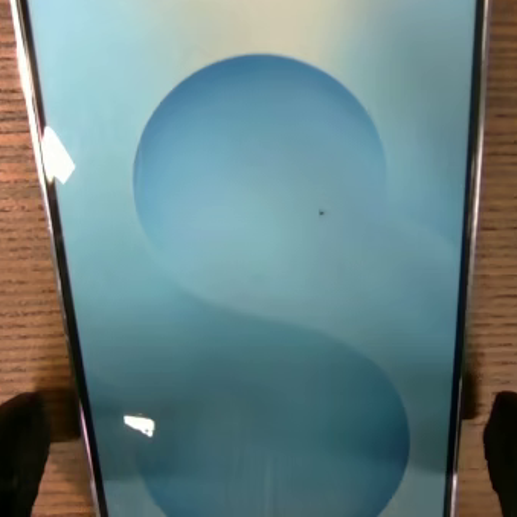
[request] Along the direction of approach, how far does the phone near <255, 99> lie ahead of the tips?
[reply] 1 cm
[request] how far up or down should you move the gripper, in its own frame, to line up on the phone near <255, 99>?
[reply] up by 6 cm
